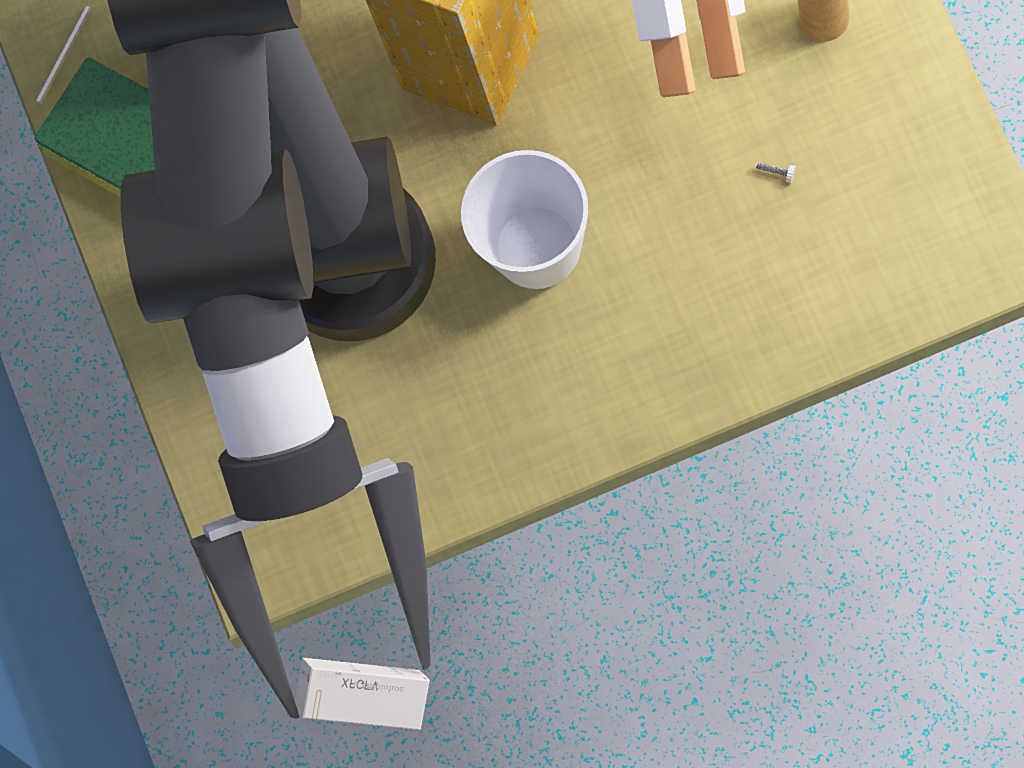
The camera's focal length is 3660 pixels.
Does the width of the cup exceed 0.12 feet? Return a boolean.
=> true
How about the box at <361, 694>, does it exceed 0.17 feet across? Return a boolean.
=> false
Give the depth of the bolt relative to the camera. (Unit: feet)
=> 8.1 feet
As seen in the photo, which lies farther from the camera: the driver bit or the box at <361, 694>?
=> the driver bit
